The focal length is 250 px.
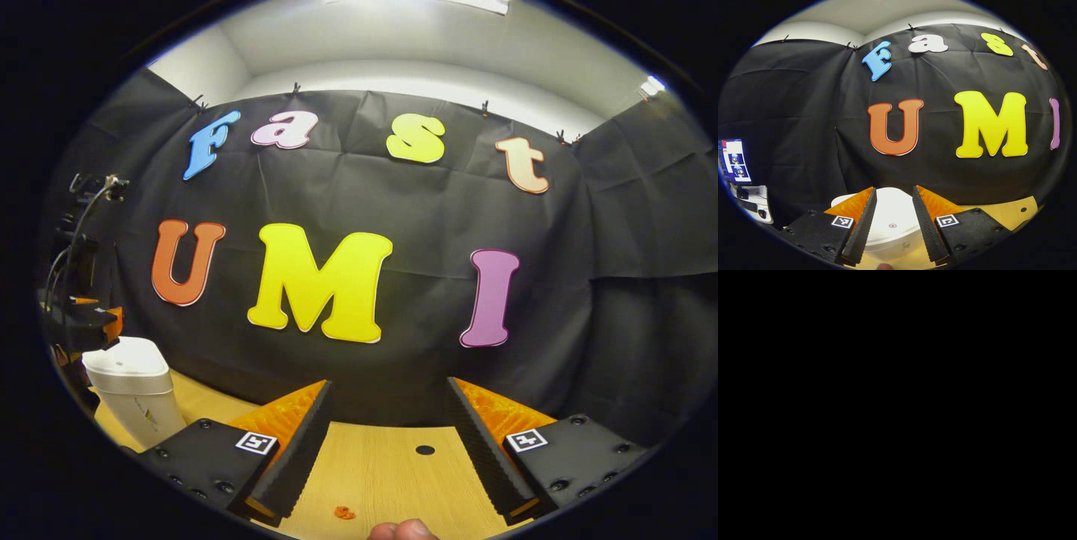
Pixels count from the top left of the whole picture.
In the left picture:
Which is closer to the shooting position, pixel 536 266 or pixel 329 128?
pixel 536 266

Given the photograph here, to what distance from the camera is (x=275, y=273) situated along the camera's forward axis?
604 mm

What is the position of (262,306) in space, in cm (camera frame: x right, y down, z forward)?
(-25.9, 10.9, 59.5)

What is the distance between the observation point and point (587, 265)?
563 mm

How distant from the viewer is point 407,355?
1.846 ft

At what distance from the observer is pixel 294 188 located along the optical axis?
648 mm

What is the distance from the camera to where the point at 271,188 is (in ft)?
2.127

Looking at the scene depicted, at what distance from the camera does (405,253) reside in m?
0.598

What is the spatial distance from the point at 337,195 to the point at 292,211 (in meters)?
0.137

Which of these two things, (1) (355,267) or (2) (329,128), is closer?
(1) (355,267)

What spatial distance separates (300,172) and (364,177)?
19.7 centimetres

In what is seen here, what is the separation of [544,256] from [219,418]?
3.764 feet

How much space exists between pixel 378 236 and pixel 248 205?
1.317 ft

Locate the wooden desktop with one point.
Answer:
(389, 464)

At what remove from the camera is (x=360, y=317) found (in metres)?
0.578

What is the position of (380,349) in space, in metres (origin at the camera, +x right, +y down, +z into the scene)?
(0.050, 0.224, 0.568)

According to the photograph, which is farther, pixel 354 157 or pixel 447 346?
pixel 354 157

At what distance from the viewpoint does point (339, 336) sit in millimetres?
576
